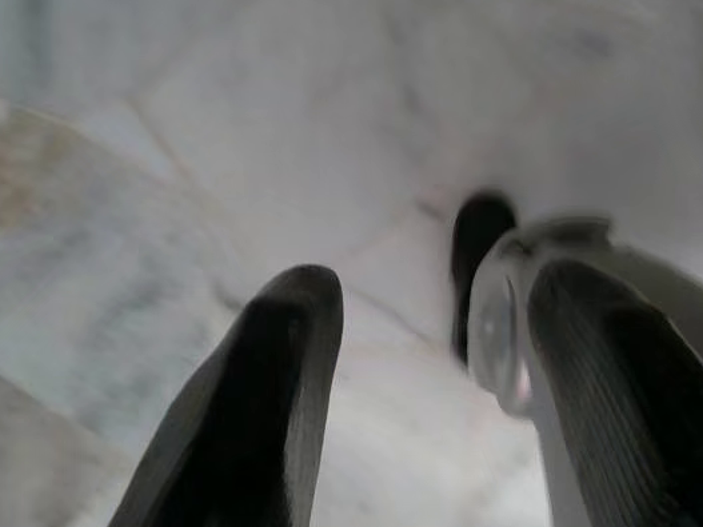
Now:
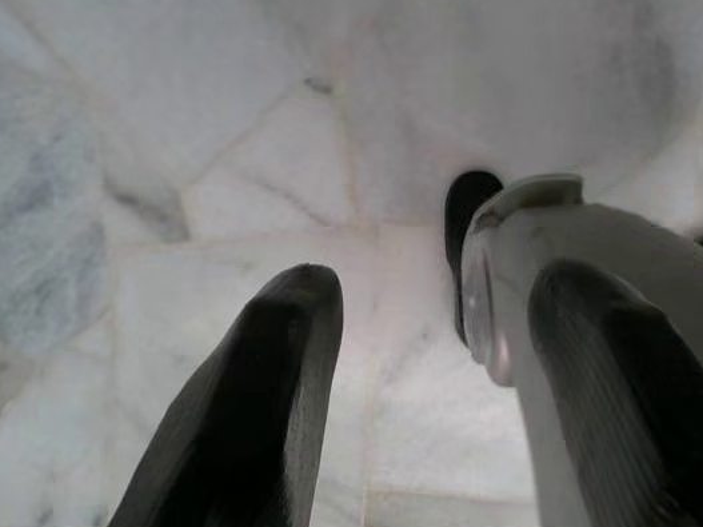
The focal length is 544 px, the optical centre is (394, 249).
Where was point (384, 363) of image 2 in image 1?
[476, 482]
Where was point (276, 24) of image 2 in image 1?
[392, 149]
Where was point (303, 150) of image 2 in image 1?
[410, 268]
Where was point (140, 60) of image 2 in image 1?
[259, 174]
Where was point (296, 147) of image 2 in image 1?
[403, 265]
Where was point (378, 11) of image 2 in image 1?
[491, 142]
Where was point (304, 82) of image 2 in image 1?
[416, 204]
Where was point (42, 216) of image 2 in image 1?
[148, 315]
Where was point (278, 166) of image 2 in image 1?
[384, 282]
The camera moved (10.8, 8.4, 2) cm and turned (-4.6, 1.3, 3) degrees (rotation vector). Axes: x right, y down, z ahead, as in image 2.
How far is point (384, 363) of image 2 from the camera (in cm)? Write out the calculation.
Same point in image 1: (476, 482)
Lens distortion: small
Without the rotation = (476, 482) rotated by (4.6, -1.3, -3) degrees = (472, 427)
Disparity in x = 472 − 384 = 88 px
Pixels from centre = 472 − 394 = 78 px
Depth = (focal length × move right − pixels from centre × move ahead) ÷ disparity = (544 × 10.8 − 78 × 2) ÷ 88 = (5875.2 − 156) ÷ 88 = 5719.2 ÷ 88 = 65.0 cm
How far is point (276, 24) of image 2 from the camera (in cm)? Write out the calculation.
Same point in image 1: (392, 149)
Lens distortion: small
Without the rotation = (392, 149) rotated by (4.6, -1.3, -3) degrees = (373, 104)
Disparity in x = 373 − 276 = 97 px
Pixels from centre = 373 − 394 = -21 px
Depth = (focal length × move right − pixels from centre × move ahead) ÷ disparity = (544 × 10.8 − (-21) × 2) ÷ 97 = (5875.2 − (-42)) ÷ 97 = 5917.2 ÷ 97 = 61.0 cm
